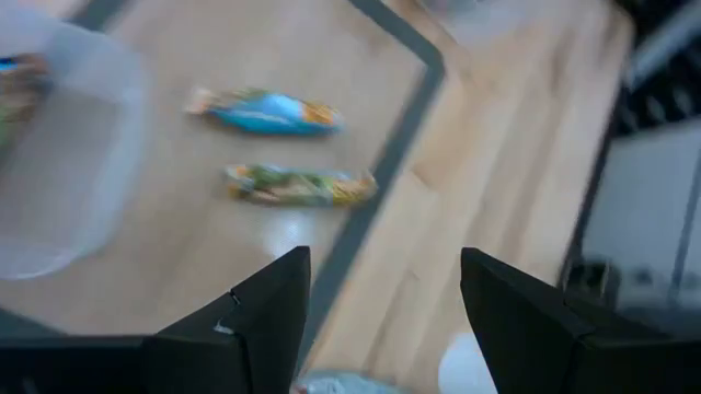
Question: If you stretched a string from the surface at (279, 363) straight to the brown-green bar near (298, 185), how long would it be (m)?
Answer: 0.226

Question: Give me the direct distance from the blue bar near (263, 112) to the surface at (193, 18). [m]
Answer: 0.106

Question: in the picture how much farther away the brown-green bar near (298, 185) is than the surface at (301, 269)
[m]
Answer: 0.204

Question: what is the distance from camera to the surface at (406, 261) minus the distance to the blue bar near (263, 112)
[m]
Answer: 0.060

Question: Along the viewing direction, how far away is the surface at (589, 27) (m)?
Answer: 0.501

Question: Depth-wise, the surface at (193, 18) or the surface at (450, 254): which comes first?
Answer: surface at (193, 18)

